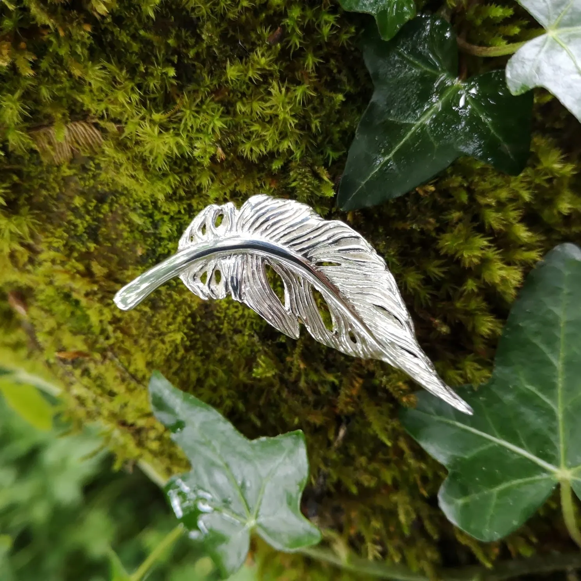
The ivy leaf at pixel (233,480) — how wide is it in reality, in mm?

25 mm

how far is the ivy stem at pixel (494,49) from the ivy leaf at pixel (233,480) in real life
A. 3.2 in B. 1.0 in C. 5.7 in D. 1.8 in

A. 3.2 in

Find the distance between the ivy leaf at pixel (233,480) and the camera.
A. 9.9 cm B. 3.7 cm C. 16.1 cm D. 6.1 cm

A. 9.9 cm

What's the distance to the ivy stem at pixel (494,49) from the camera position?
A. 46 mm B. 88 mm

B. 88 mm

